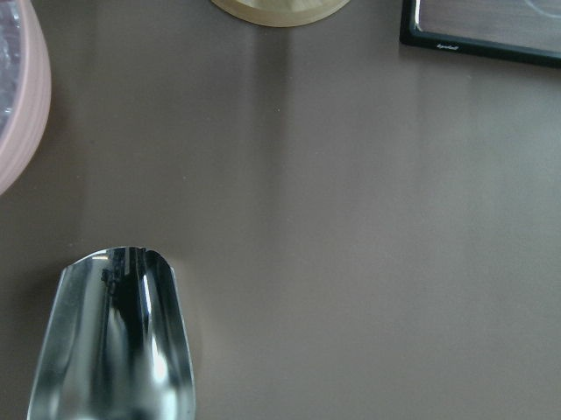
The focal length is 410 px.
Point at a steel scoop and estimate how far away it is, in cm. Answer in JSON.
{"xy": [116, 359], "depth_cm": 25.0}
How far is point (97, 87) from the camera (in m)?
0.277
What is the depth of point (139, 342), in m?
0.254
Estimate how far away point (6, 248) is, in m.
0.269
